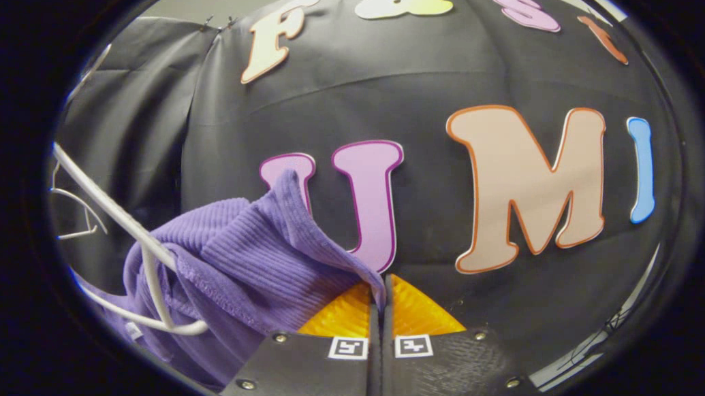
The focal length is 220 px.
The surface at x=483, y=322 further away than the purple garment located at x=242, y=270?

yep

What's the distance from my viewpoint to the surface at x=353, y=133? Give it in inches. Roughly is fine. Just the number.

14

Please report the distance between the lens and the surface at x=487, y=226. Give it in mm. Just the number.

281

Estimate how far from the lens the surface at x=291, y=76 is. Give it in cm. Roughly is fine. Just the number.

39

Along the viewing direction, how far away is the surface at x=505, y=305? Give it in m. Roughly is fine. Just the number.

0.30

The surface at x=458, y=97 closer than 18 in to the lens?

yep

